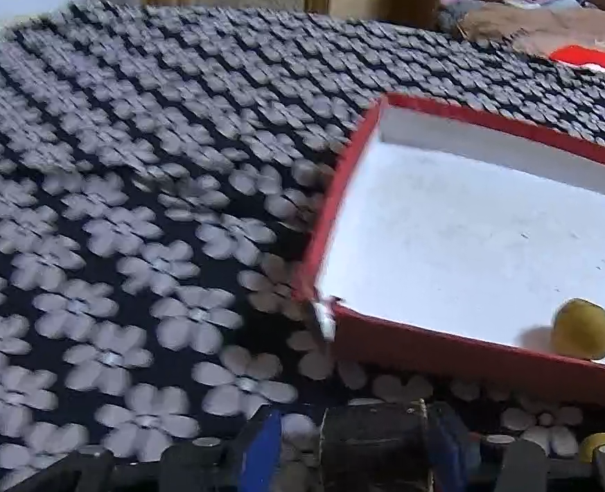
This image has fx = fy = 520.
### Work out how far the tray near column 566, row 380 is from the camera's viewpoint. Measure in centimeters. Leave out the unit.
17.8

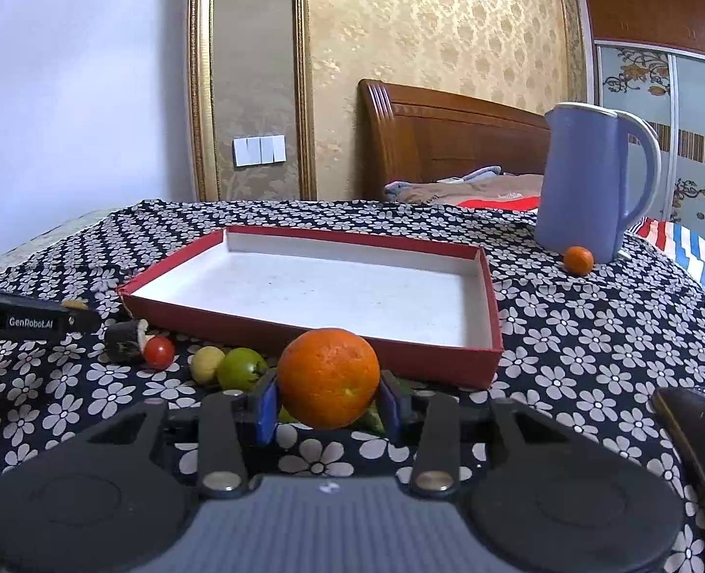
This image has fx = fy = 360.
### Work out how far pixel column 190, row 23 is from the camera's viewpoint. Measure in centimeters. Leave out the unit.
80.0

